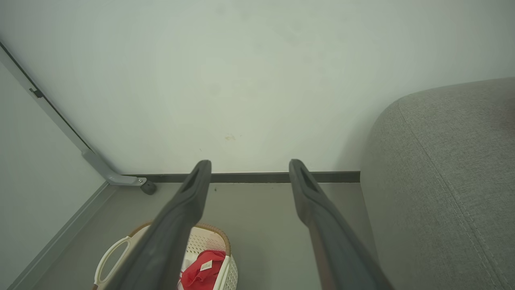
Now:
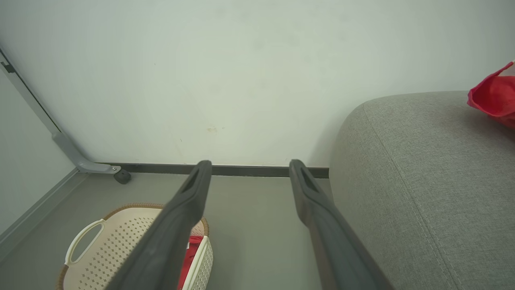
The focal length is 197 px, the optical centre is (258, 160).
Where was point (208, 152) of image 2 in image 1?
[228, 160]
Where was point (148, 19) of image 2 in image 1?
[157, 33]
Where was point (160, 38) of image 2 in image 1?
[170, 50]
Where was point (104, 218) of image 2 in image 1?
[130, 235]
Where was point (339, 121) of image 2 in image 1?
[369, 120]
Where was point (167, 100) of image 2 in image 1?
[184, 112]
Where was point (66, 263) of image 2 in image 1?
[95, 283]
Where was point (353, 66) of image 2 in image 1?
[382, 58]
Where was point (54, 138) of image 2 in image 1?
[83, 155]
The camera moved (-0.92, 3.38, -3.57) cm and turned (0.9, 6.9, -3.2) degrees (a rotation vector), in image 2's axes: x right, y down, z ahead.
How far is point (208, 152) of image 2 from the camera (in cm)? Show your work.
Match in image 1: (228, 160)
Lens distortion: small
Corrected for the turn = (228, 160) rotated by (-0.9, -6.9, 3.2) degrees = (203, 161)
Shift in y = 161 − 152 = 9 px, too small to triangulate
Depth ≈ 71.9 cm
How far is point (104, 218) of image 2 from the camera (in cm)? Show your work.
Match in image 1: (130, 235)
Lens distortion: small
Corrected for the turn = (130, 235) rotated by (-0.9, -6.9, 3.2) degrees = (88, 237)
Shift in y = 237 − 218 = 19 px
Pixels from centre = 237 − 160 = 77 px
Depth = (focal length × move down − pixels from centre × move ahead) ÷ shift = (197 × 3.38 − 77 × (-3.57)) ÷ 19 = (665.86 − (-274.89)) ÷ 19 = 940.75 ÷ 19 = 49.5 cm
